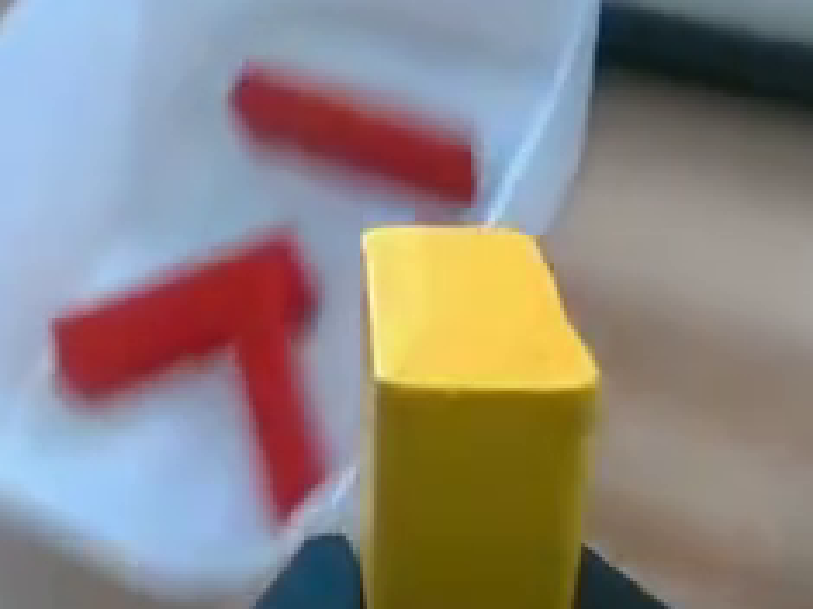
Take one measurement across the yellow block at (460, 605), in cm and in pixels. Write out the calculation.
Actual span ≈ 1.4 cm
Edges: (368, 605), (569, 605)
Span in pixels = 569 - 368 = 201 px
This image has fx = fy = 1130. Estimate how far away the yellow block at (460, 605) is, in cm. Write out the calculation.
Depth = focal length * actual span / span in pixels = 1130 * 1.4 / 201 = 7.9 cm
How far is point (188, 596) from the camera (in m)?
0.302
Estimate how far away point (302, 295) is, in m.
0.318
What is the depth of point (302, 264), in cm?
32.2
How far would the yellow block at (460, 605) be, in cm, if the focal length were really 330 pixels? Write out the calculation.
Depth = focal length * actual span / span in pixels = 330 * 1.4 / 201 = 2.3 cm
